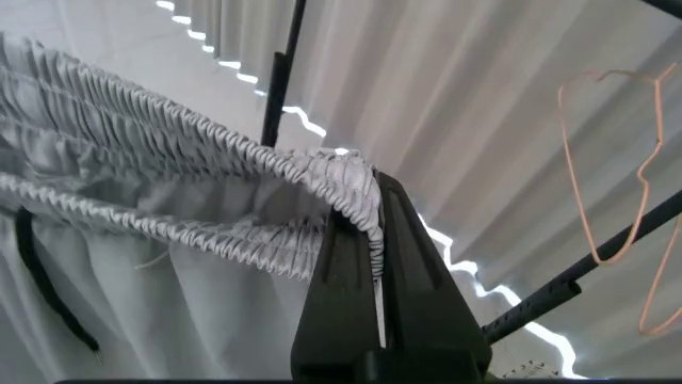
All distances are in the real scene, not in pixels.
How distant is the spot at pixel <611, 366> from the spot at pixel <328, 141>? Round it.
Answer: ~1.5 metres.
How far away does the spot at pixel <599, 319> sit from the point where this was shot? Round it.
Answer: ~1.2 metres.
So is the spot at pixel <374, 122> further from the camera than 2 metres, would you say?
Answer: No.
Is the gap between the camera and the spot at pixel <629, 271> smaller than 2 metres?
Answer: Yes.
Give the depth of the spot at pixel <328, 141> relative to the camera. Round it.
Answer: ~1.8 metres.
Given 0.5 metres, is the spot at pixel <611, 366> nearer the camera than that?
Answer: No.
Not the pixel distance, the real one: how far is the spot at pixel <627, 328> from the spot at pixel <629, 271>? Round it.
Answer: ~0.2 metres.
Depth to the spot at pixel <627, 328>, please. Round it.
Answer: ~1.2 metres.
